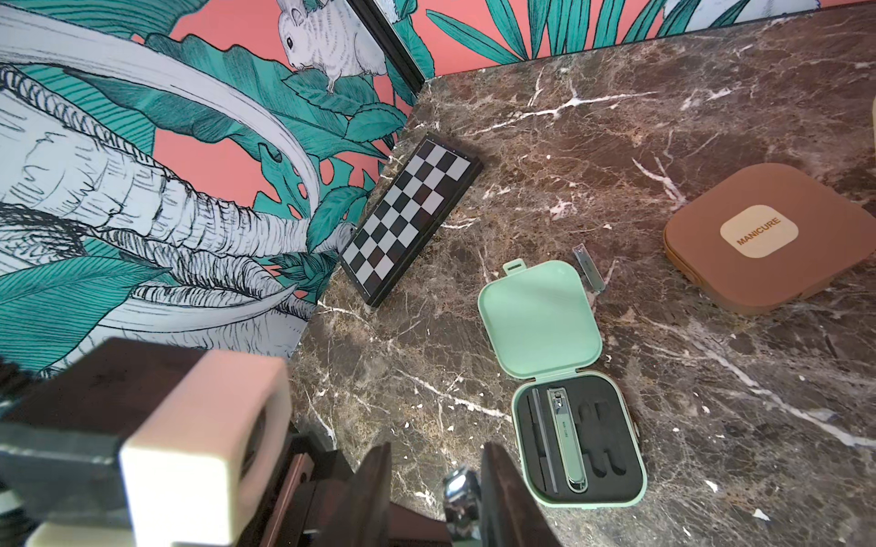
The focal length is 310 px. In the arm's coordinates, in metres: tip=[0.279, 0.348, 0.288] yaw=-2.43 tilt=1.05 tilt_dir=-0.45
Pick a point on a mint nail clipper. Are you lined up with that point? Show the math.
Mint nail clipper: pixel (568, 436)
Spot straight below the gripper: (593, 449)
Error right in the picture ≈ -0.019 m
Error up in the picture ≈ 0.011 m
Picture right, in the arm's axes = (cos(yaw), sin(yaw)) = (cos(-2.43), sin(-2.43)) = (-0.757, -0.653)
Picture up, in the arm's axes = (-sin(yaw), cos(yaw)) = (0.653, -0.757)
Move = error right · picture right + error up · picture up = -0.019 · (-0.757, -0.653) + 0.011 · (0.653, -0.757) = (0.022, 0.004) m
Target = tip + move = (0.279, 0.348) + (0.022, 0.004) = (0.301, 0.352) m
Length of the move = √(0.022² + 0.004²) = 0.022 m
Lined up (within 0.02 m)? 0.022 ≥ 0.02, so no
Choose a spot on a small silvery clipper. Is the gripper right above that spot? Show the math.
Small silvery clipper: pixel (589, 268)
Spot straight below the gripper: (593, 449)
Error right in the picture ≈ 0.030 m
Error up in the picture ≈ 0.173 m
Picture right, in the arm's axes = (cos(yaw), sin(yaw)) = (cos(-2.43), sin(-2.43)) = (-0.757, -0.653)
Picture up, in the arm's axes = (-sin(yaw), cos(yaw)) = (0.653, -0.757)
Move = error right · picture right + error up · picture up = 0.030 · (-0.757, -0.653) + 0.173 · (0.653, -0.757) = (0.090, -0.151) m
Target = tip + move = (0.279, 0.348) + (0.090, -0.151) = (0.369, 0.197) m
Length of the move = √(0.090² + (-0.151)²) = 0.176 m
Lined up (within 0.02 m)? 0.176 ≥ 0.02, so no
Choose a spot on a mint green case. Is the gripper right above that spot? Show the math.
Mint green case: pixel (539, 317)
Spot straight below the gripper: (593, 449)
Error right in the picture ≈ -0.021 m
Error up in the picture ≈ 0.113 m
Picture right, in the arm's axes = (cos(yaw), sin(yaw)) = (cos(-2.43), sin(-2.43)) = (-0.757, -0.653)
Picture up, in the arm's axes = (-sin(yaw), cos(yaw)) = (0.653, -0.757)
Move = error right · picture right + error up · picture up = -0.021 · (-0.757, -0.653) + 0.113 · (0.653, -0.757) = (0.090, -0.072) m
Target = tip + move = (0.279, 0.348) + (0.090, -0.072) = (0.369, 0.276) m
Length of the move = √(0.090² + (-0.072)²) = 0.115 m
Lined up (within 0.02 m)? 0.115 ≥ 0.02, so no
